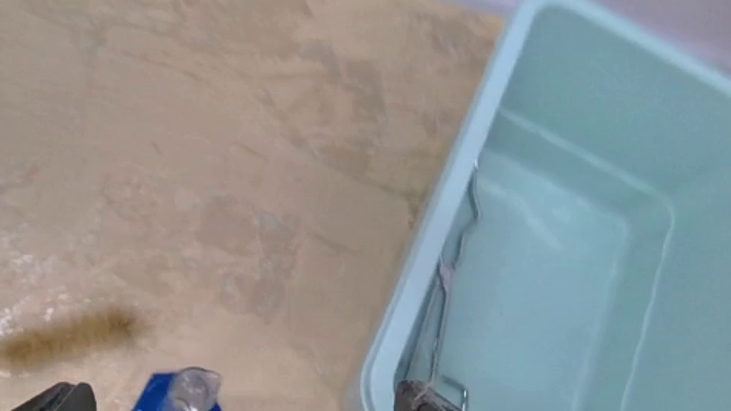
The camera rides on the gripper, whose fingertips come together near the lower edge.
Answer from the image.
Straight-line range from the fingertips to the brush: thirty-one centimetres.
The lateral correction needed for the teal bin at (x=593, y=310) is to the right.
